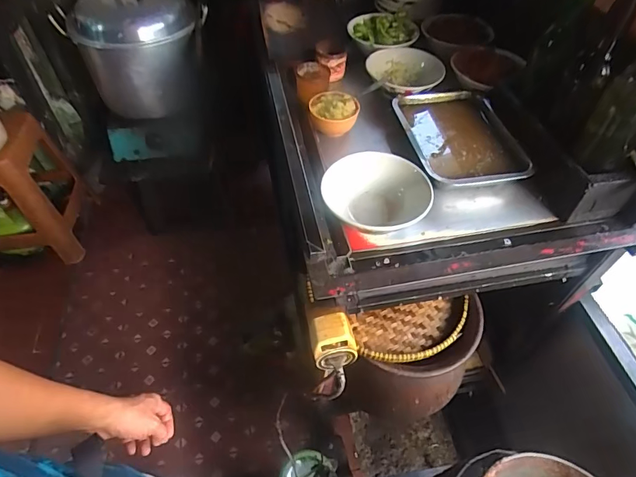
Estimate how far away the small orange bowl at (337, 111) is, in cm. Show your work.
Edge pixels: (308, 109), (360, 109)
Physical span ≈ 9.3 cm
Span in the image = 360 - 308 = 52 px
Focal length ≈ 420 px
Distance from the camera = focal length · physical span / span in the image = 420 · 9.3 / 52 = 75.1 cm
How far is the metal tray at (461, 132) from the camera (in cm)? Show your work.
Edge pixels: (393, 99), (533, 173)
Physical span ≈ 27.6 cm
Span in the image = √((533 - 393)² + (173 - 99)²) = 158 px
Distance from the camera = focal length · physical span / span in the image = 420 · 27.6 / 158 = 73.4 cm
